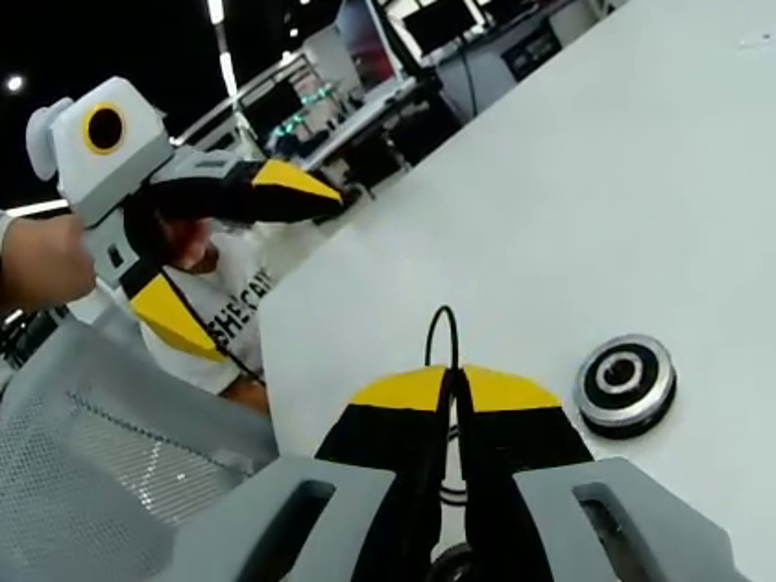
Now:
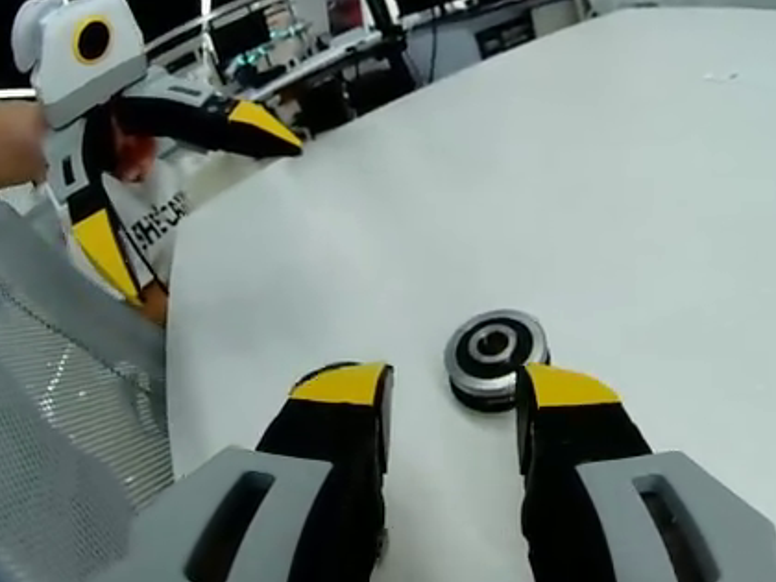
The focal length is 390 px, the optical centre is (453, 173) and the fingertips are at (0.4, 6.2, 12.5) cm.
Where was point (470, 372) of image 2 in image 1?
[601, 404]
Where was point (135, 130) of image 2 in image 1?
[177, 216]
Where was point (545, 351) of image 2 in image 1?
[672, 371]
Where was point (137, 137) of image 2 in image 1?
[185, 224]
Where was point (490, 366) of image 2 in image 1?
[621, 396]
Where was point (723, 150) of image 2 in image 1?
out of view
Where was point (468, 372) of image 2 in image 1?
[599, 405]
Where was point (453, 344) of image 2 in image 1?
[580, 379]
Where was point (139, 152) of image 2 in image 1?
[190, 238]
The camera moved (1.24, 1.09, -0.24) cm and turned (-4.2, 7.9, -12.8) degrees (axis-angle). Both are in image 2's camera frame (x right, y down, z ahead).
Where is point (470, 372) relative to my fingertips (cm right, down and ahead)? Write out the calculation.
In image 1: (601, 404)
Lens distortion: too large to triangulate
Estimated depth ~ 13.6 cm
Right of the camera ~ 0.6 cm
Down from the camera ~ 7.6 cm
From the fingertips = (right, down, depth) - fingertips = (0.6, 7.6, 13.6) - (0.4, 6.2, 12.5) = (0.2, 1.4, 1.1) cm
Between the fingers? maybe
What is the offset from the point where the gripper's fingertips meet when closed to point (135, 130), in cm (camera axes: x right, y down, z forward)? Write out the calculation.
In image 1: (177, 216)
Lens distortion: too large to triangulate
Estimated depth ~ 18.8 cm
Right of the camera ~ -20.3 cm
Down from the camera ~ -2.8 cm
From the fingertips = (right, down, depth) - fingertips = (-20.3, -2.8, 18.8) - (0.4, 6.2, 12.5) = (-20.7, -9.0, 6.3) cm
Between the fingers? no
